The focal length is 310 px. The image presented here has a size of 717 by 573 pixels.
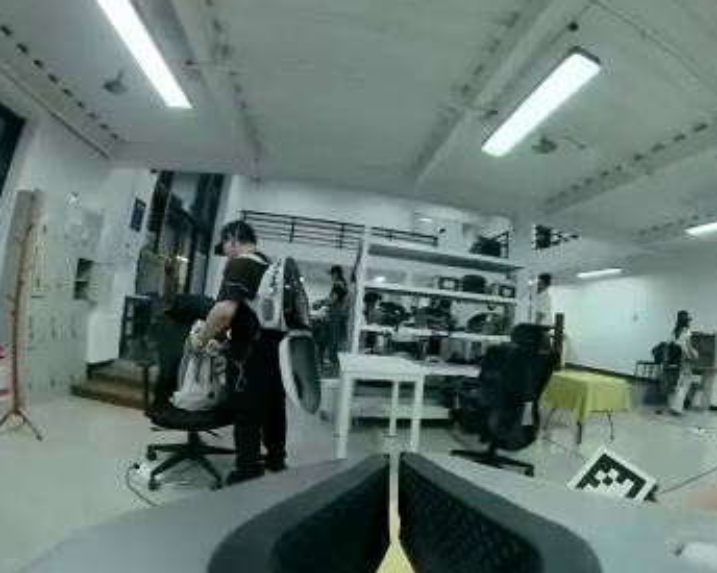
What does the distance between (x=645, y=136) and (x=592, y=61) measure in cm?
156.5

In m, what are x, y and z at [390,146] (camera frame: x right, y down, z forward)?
(0.317, -1.479, 3.158)

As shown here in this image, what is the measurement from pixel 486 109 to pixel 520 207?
2.114 metres

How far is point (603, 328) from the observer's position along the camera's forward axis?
15.184 feet

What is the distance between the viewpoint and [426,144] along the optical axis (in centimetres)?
301.3

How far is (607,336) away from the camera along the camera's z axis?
4.529 metres

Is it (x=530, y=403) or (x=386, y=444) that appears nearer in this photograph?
(x=530, y=403)

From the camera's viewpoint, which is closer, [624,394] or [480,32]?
[480,32]

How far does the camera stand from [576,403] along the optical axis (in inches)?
102.67

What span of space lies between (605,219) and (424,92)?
3.558 meters

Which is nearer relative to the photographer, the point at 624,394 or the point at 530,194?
the point at 624,394

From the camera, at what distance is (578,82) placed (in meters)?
1.341

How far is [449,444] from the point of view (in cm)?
256.9

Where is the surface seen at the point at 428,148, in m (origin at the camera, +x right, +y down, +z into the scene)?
(0.697, -1.433, 3.051)

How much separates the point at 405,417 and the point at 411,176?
9.117ft

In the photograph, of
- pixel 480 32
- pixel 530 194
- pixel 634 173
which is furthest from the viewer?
pixel 530 194

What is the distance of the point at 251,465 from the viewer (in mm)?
1686

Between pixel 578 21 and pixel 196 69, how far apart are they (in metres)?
2.761

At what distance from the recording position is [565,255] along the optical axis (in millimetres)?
4696

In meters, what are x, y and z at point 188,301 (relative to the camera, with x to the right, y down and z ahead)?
(-1.136, 0.093, 2.010)

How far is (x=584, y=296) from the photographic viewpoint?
5037 mm

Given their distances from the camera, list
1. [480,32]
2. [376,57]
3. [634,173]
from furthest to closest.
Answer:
[634,173] → [376,57] → [480,32]

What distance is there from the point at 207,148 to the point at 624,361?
22.956 ft
